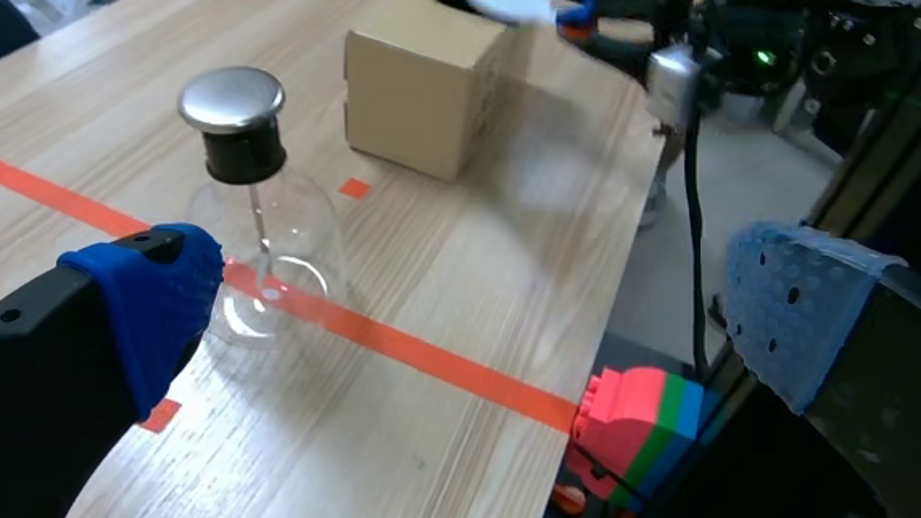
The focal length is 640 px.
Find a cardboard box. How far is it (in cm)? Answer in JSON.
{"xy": [433, 68], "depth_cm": 43.9}
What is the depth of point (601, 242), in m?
0.46
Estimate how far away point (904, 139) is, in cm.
18.3
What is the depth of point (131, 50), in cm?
61.9
